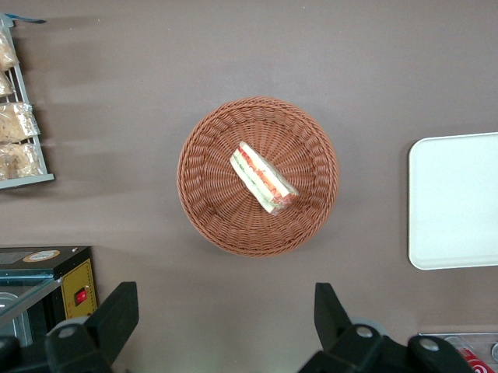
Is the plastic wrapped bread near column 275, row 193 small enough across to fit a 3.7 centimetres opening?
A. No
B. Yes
A. No
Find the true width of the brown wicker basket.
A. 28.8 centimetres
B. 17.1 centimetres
A. 28.8 centimetres
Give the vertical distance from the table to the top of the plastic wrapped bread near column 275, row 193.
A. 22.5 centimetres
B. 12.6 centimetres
B. 12.6 centimetres
